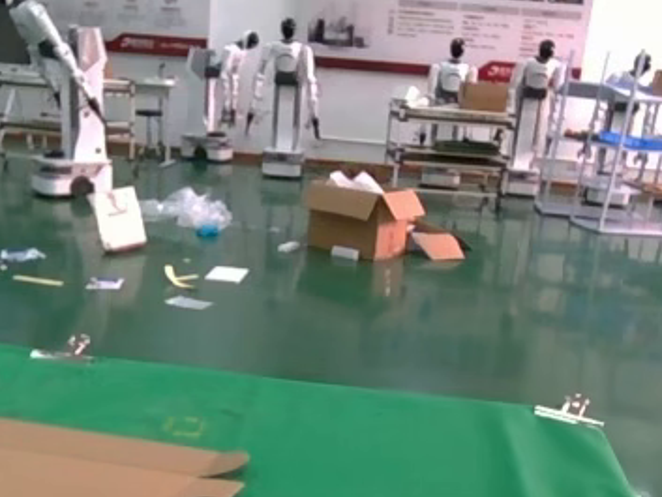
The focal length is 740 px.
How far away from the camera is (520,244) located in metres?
5.251

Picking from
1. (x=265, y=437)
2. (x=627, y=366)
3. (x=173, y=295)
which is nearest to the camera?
(x=265, y=437)

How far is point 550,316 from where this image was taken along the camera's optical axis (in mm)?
3843

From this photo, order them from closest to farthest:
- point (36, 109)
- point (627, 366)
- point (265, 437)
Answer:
1. point (265, 437)
2. point (627, 366)
3. point (36, 109)

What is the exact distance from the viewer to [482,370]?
307.9 cm

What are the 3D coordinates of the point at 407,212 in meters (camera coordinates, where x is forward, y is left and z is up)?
(4.554, -0.469, 0.208)

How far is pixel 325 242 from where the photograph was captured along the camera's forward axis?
457.8 cm

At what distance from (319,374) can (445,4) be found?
15.342 ft

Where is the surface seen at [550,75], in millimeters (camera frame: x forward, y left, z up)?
(6467, -1871, 1457)

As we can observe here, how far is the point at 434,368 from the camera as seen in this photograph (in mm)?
3041

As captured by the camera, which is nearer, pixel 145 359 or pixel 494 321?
pixel 145 359

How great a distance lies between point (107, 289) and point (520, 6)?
4584 mm

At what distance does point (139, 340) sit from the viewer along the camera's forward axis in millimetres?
3075

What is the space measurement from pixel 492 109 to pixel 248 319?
3965mm

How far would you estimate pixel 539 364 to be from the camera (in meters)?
3.171

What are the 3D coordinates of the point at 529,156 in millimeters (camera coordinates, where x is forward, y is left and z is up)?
(6586, -1744, 793)

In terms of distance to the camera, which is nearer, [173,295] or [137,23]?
[173,295]

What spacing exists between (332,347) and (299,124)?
4.159 meters

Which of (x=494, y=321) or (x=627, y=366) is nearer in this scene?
(x=627, y=366)

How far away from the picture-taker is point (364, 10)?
6743 mm

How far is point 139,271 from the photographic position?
158.37 inches

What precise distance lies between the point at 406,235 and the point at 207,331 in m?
2.046

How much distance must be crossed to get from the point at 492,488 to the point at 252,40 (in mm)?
6565
